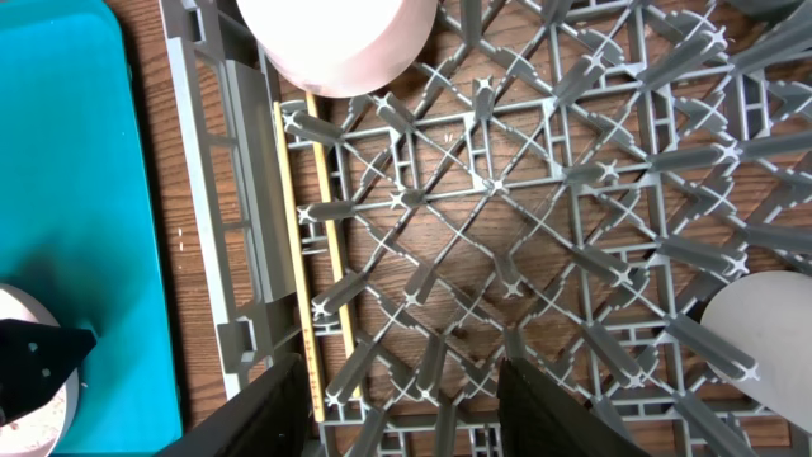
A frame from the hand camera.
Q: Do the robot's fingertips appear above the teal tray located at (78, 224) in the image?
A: No.
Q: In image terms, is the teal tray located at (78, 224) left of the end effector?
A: Yes.
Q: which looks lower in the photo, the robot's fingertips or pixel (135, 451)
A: Pixel (135, 451).
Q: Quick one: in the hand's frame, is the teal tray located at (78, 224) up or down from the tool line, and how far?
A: Down by 3.0 in.
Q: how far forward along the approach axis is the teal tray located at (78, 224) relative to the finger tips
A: About 10.0 in.
